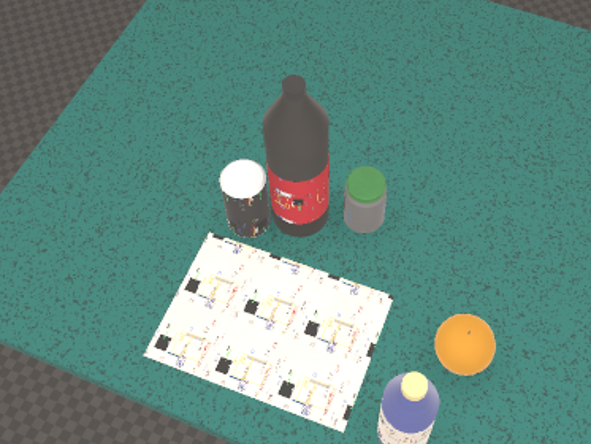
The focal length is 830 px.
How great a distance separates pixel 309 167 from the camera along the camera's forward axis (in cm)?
110.8

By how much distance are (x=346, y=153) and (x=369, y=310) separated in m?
0.277

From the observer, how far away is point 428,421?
3.243 ft

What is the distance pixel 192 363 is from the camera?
117.3 centimetres

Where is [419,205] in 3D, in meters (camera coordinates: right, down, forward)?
(0.193, -0.026, 1.288)

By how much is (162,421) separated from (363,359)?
90.9 centimetres

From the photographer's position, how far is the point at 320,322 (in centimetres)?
119.6

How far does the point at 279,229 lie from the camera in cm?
127.4

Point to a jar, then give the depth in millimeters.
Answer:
(365, 200), 1182 millimeters

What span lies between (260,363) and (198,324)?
108 millimetres

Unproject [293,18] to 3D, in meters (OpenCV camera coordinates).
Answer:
(-0.003, -0.372, 1.496)

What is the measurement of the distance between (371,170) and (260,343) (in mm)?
292

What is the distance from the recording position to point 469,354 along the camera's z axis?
1.092 meters

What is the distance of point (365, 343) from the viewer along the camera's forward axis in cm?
117.8

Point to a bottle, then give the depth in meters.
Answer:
(298, 159), 1.086 meters

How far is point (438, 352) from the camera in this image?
3.683 feet
